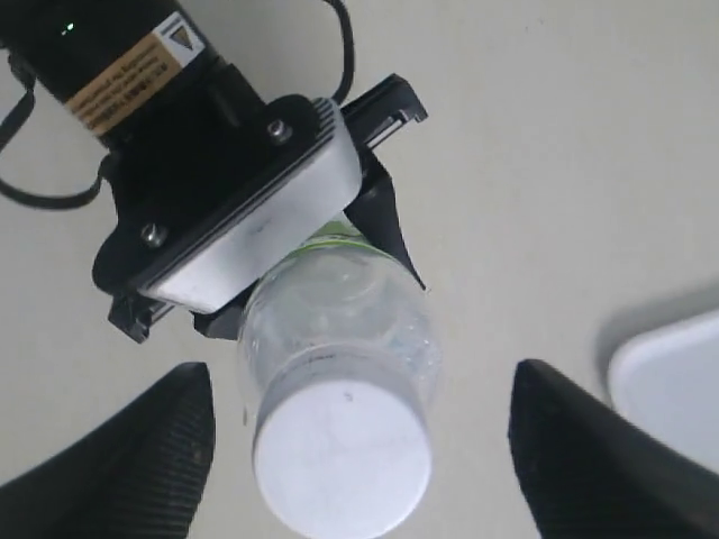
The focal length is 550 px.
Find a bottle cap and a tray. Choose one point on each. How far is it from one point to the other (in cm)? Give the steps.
Bottle cap: at (343, 455), depth ≈ 11.6 cm
Tray: at (674, 372), depth ≈ 36.7 cm
Offset in the image plane ≈ 21.5 cm
Depth offset = 36.7 - 11.6 = 25.1 cm
Straight-line distance = sqrt(offset in the image plane^2 + depth offset^2) = sqrt(21.5^2 + 25.1^2) = 33.0 cm
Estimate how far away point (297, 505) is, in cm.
11.7
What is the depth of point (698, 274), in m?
0.378
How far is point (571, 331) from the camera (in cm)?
36.0
